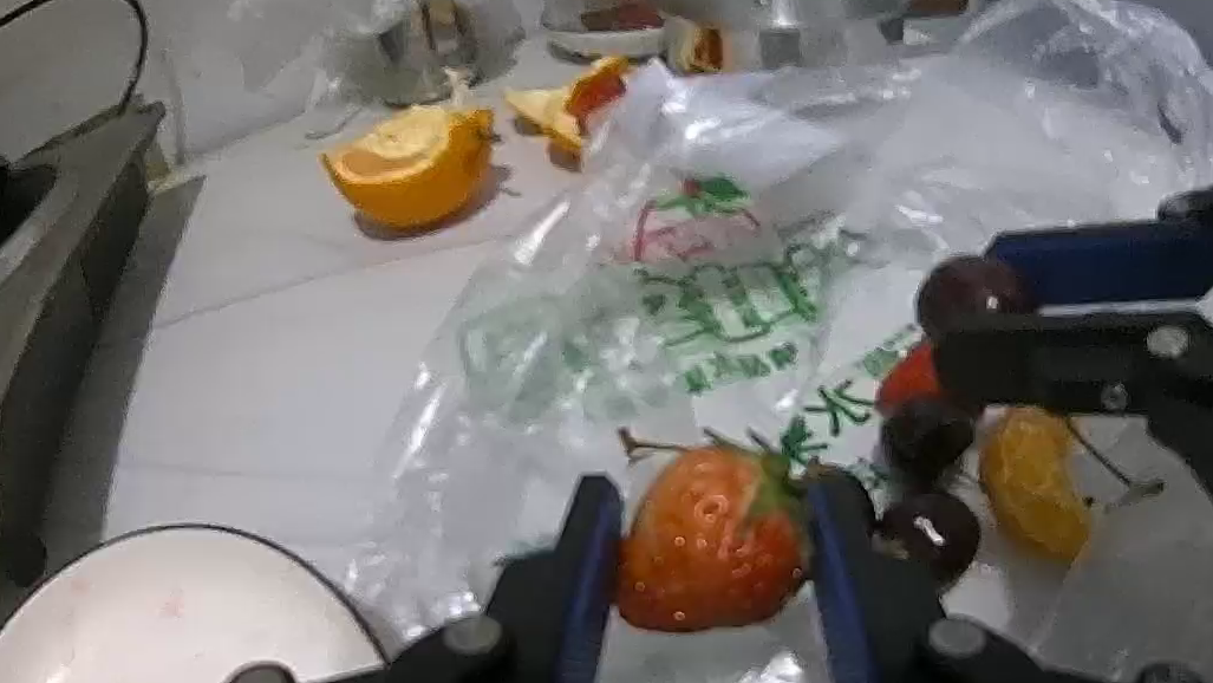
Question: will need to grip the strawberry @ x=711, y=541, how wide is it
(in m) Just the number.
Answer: 0.028

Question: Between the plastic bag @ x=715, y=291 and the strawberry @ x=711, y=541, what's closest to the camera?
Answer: strawberry

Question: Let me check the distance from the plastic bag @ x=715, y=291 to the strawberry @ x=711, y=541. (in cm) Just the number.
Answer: 19.4

